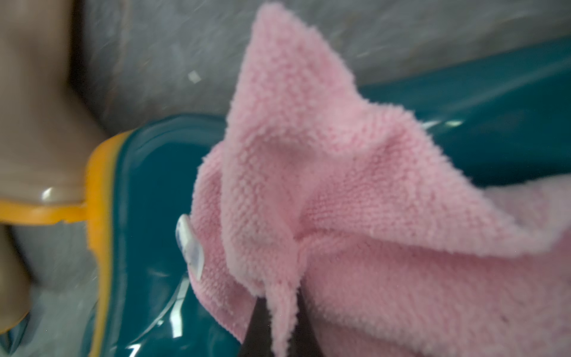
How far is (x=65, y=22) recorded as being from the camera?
0.496 ft

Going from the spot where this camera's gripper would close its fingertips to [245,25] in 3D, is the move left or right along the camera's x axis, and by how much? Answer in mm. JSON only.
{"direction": "left", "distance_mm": 26}

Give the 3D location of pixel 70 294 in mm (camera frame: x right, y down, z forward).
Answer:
(-305, 159, 290)

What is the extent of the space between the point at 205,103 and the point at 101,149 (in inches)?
2.59

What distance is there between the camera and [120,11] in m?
0.15

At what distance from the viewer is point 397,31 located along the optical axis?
96mm

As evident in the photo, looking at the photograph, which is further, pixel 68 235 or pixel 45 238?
pixel 45 238

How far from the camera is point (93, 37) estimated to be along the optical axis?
0.17m

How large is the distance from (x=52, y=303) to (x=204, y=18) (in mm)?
467

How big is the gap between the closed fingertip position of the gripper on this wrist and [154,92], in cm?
16.6

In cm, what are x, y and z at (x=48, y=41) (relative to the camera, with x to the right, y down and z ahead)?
(-17.5, -9.6, 15.0)

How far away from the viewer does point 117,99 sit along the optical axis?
0.17 meters

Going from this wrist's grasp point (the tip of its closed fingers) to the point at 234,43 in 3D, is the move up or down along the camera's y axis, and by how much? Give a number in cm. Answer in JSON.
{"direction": "up", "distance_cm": 12.9}

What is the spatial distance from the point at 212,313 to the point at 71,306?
0.37 metres

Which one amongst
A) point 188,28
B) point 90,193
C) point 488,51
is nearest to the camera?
point 488,51

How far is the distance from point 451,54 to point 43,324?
639 mm

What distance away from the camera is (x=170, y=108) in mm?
155

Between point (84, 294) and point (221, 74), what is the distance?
1.124 feet

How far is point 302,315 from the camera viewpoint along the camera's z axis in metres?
0.07

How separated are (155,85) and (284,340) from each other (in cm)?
17.7

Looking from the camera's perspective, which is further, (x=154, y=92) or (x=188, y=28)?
(x=154, y=92)

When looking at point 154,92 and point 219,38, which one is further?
point 154,92

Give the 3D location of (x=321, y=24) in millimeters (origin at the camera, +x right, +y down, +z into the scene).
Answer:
(23, -77, 107)

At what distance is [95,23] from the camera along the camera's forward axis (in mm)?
165

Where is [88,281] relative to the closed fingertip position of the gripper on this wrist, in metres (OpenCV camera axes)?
(-0.256, 0.076, 0.167)

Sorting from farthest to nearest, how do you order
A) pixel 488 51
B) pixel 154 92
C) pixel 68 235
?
pixel 68 235
pixel 154 92
pixel 488 51

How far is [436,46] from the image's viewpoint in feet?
0.30
